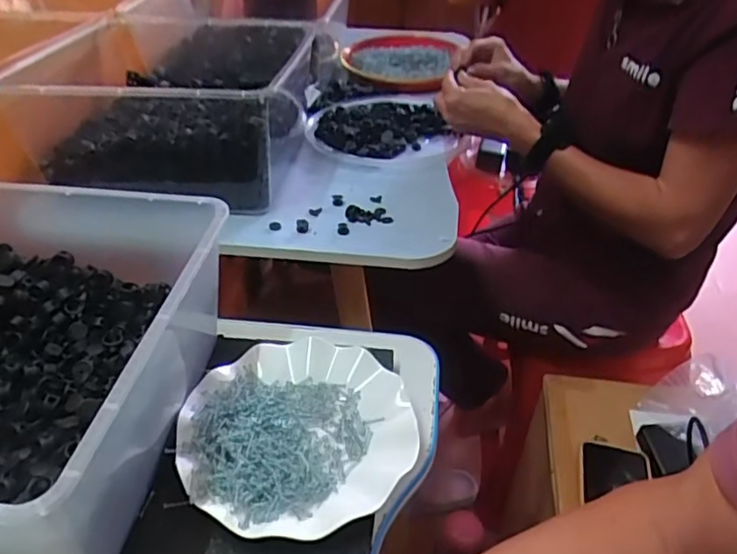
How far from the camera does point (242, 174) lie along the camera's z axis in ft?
2.168

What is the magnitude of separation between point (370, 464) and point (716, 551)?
0.229 metres

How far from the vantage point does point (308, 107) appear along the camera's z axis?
2.995 feet

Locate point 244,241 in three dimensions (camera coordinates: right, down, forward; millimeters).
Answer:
(-128, -37, 615)

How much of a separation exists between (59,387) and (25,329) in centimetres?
7.9

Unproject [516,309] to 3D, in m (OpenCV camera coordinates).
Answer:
(0.205, 0.045, 0.820)

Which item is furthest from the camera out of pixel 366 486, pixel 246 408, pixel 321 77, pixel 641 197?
pixel 321 77

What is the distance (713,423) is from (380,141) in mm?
530

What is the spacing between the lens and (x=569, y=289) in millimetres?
815

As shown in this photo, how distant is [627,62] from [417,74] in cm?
39.9

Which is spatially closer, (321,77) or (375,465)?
(375,465)

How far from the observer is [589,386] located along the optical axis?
799mm

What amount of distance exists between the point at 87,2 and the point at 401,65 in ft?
1.705

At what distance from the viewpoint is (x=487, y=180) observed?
4.166ft

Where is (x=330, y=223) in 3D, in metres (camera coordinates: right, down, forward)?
(-0.042, -0.059, 0.651)

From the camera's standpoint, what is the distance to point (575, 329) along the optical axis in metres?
0.801

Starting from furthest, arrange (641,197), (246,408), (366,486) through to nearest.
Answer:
1. (641,197)
2. (246,408)
3. (366,486)

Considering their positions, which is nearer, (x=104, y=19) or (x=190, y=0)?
(x=104, y=19)

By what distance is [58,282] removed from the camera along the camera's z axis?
55.5 centimetres

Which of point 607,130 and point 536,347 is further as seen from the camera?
point 536,347

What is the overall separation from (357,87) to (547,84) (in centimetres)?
30.9

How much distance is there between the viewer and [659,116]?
647 mm

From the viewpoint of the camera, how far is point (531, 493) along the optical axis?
0.910 m
